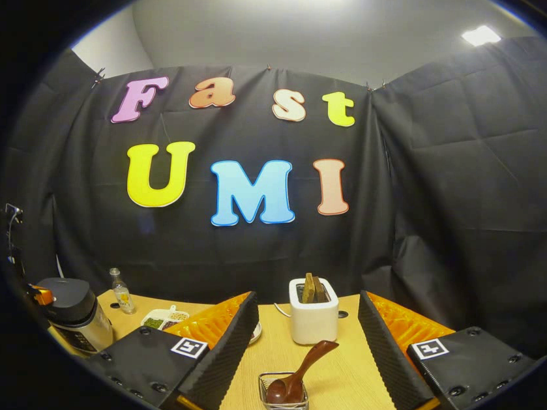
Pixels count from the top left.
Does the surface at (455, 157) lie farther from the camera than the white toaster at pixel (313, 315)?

Yes.

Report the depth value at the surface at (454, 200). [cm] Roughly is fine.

About 57 centimeters.

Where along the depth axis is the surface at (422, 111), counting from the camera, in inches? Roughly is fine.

About 30 inches.

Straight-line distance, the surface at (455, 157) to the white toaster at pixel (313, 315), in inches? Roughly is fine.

About 33 inches.

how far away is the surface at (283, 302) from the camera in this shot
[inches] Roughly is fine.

About 35 inches.

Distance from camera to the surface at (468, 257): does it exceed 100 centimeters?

No.

